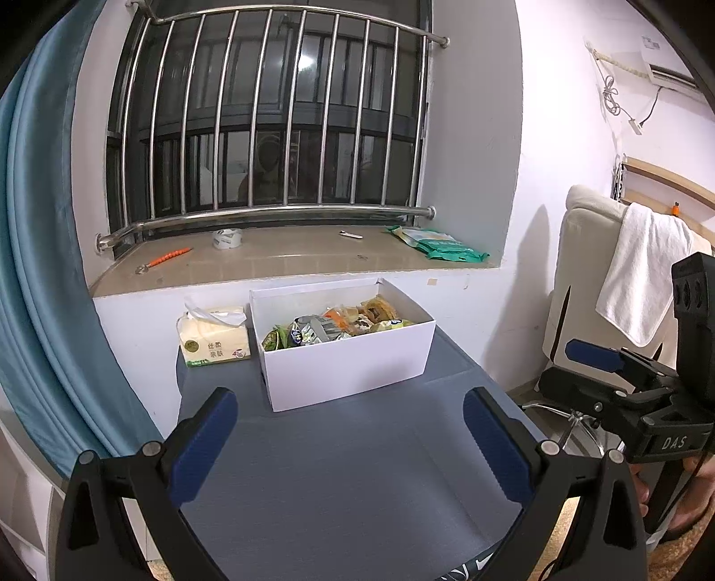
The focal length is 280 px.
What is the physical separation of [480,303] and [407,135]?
0.77m

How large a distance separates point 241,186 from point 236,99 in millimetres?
345

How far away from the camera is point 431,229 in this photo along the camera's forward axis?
1126 mm

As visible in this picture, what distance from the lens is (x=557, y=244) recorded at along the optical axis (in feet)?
2.82

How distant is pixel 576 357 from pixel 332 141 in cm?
102.7

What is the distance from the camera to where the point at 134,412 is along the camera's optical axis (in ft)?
1.78

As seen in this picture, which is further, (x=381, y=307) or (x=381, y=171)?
(x=381, y=171)

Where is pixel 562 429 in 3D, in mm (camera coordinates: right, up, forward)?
(1082, -618, 1007)

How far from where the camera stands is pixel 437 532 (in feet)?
0.78

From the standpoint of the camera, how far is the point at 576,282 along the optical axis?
0.60 meters

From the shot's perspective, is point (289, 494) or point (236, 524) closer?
point (236, 524)

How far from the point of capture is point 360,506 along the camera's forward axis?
274 millimetres

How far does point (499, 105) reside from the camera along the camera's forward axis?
62.6cm

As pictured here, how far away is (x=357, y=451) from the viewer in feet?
1.15

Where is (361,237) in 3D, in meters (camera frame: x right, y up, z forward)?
(0.031, 0.248, 0.926)

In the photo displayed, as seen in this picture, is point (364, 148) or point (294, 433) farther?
point (364, 148)

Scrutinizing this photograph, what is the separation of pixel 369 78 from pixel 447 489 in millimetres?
1276

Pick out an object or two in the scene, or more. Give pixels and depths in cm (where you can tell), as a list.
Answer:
- tissue pack (215, 334): 45.5 cm
- white box (349, 367): 41.5 cm
- tape roll (225, 237): 74.3 cm
- grey-blue table (339, 482): 30.3 cm
- white towel (643, 272)
